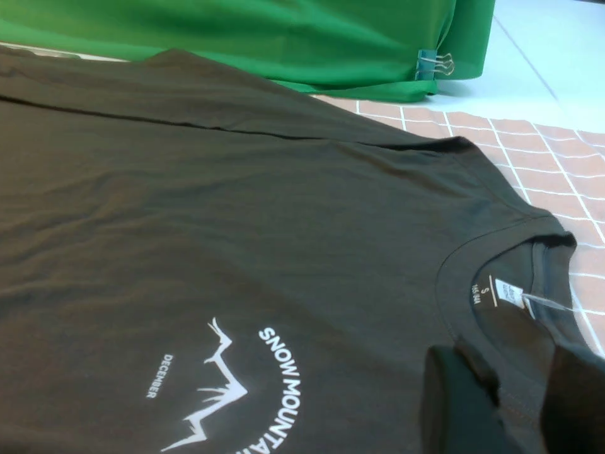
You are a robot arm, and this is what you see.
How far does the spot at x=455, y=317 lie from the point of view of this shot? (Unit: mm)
371 mm
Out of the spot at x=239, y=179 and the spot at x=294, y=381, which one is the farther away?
the spot at x=239, y=179
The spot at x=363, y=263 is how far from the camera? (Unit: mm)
407 mm
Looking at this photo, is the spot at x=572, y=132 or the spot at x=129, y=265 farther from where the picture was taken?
the spot at x=572, y=132
